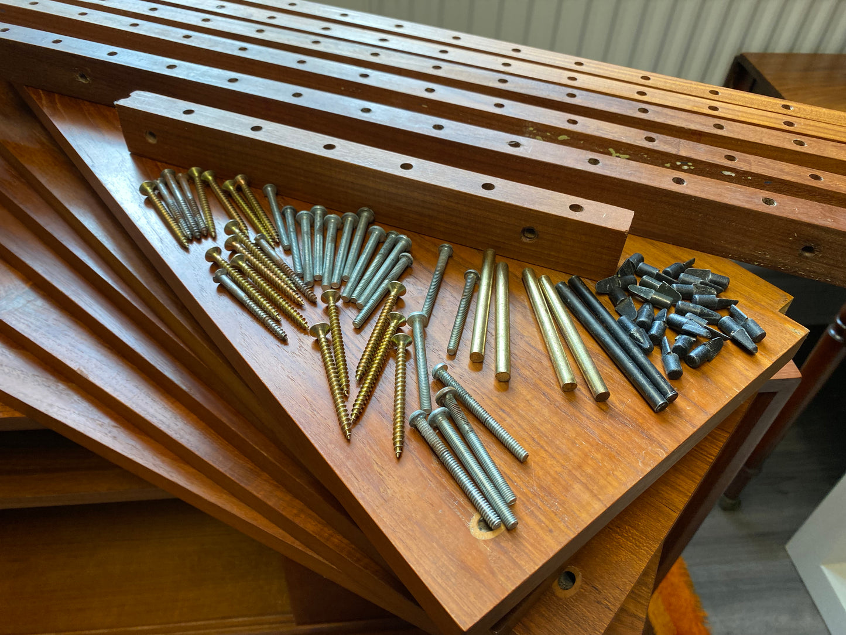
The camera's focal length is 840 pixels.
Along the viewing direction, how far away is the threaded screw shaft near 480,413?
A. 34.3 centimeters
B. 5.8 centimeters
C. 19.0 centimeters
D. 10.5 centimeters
A.
